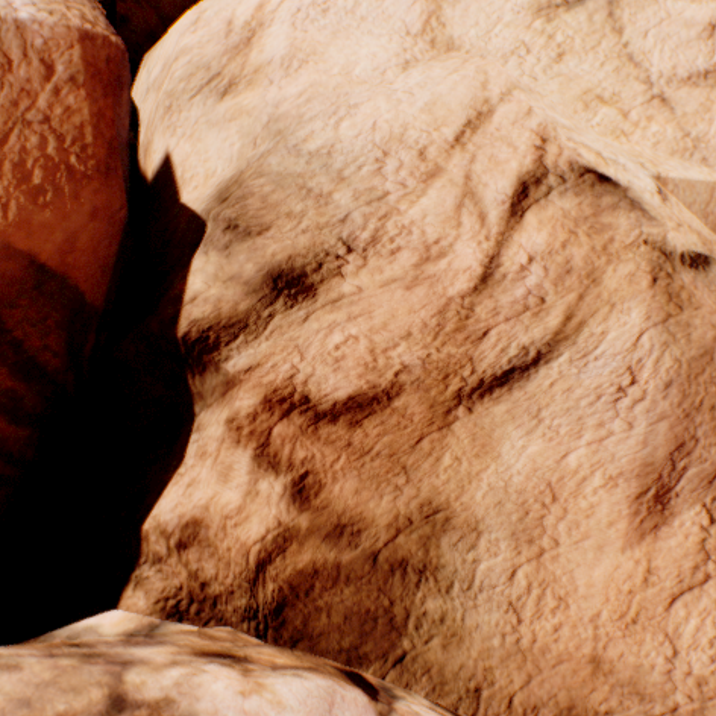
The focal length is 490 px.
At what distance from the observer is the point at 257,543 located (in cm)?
323

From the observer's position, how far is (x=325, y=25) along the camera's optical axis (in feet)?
15.4

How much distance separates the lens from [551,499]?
10.8 feet

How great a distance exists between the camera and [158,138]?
487cm

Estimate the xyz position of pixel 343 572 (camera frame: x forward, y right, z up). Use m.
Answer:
(3.24, -0.10, -1.45)

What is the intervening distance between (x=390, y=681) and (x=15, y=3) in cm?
507

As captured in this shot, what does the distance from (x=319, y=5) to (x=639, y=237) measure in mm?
3689

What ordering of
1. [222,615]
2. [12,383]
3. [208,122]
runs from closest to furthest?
[12,383] → [222,615] → [208,122]

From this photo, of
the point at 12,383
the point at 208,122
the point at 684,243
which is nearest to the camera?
the point at 12,383

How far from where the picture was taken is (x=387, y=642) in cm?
336

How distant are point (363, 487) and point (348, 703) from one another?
1231 mm

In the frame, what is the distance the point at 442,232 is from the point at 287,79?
7.12 ft

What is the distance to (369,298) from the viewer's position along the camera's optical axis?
11.6 feet

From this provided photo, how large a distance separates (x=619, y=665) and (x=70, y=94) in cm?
508

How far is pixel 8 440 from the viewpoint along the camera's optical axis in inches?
127

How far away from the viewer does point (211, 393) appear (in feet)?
11.8

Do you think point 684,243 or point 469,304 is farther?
point 684,243

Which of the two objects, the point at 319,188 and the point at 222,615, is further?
the point at 319,188

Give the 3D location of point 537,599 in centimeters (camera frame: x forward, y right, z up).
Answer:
(322, 118, -160)

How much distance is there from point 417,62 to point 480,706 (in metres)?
5.37

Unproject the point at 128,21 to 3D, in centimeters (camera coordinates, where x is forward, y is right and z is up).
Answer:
(662, -316, 459)

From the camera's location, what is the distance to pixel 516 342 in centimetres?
346

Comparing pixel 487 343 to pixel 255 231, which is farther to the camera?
pixel 255 231
